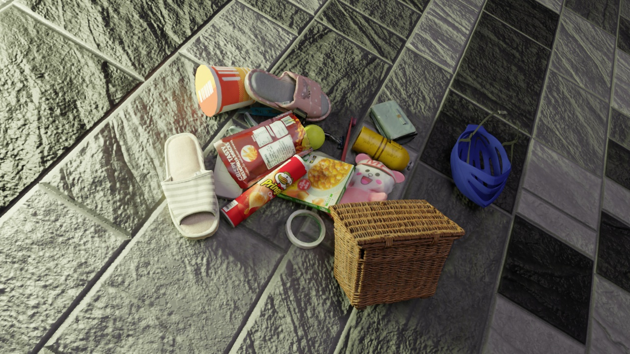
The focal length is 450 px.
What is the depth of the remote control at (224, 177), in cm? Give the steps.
Edges: (217, 155), (242, 192)
Physical size across the view ~ 10.7 cm
Size in the image = sqrt((242 - 217)**2 + (192 - 155)**2) = 45 px
Distance = focal length * physical size / size in the image = 450 * 10.7 / 45 = 107.0 cm
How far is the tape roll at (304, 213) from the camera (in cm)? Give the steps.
Edges: (285, 229), (326, 229)
Physical size across the view ~ 9.5 cm
Size in the image = 326 - 285 = 41 px
Distance = focal length * physical size / size in the image = 450 * 9.5 / 41 = 104.3 cm
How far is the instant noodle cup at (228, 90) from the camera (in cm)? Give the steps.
Edges: (197, 101), (254, 101)
Physical size across the view ~ 14.4 cm
Size in the image = 254 - 197 = 57 px
Distance = focal length * physical size / size in the image = 450 * 14.4 / 57 = 113.7 cm
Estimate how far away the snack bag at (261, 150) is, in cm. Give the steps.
Edges: (226, 167), (301, 123)
Physical size across the view ~ 20.8 cm
Size in the image = sqrt((301 - 226)**2 + (167 - 123)**2) = 87 px
Distance = focal length * physical size / size in the image = 450 * 20.8 / 87 = 107.6 cm
